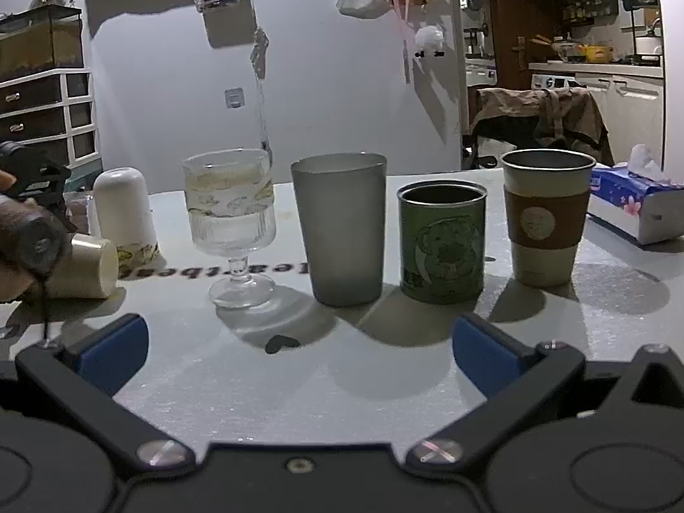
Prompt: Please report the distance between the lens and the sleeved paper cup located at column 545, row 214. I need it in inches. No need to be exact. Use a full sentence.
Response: In camera coordinates, the sleeved paper cup located at column 545, row 214 has a depth of 13 inches.

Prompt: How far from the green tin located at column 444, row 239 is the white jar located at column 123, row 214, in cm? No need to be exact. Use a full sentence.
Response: The vector from the white jar located at column 123, row 214 to the green tin located at column 444, row 239 has a length of 33 centimetres.

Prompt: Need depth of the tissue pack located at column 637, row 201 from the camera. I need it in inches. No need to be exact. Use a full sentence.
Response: The camera sees the tissue pack located at column 637, row 201 at a depth of 15 inches.

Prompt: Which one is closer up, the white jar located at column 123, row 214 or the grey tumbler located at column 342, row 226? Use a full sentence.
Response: Between the white jar located at column 123, row 214 and the grey tumbler located at column 342, row 226, the one closer to the camera is the grey tumbler.

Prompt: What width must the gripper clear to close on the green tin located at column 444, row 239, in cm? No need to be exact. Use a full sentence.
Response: The real-world width of the green tin located at column 444, row 239 is close to 7 centimetres.

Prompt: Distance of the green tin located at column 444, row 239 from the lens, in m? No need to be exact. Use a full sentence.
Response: The green tin located at column 444, row 239 has a depth from the camera of 0.34 metres.

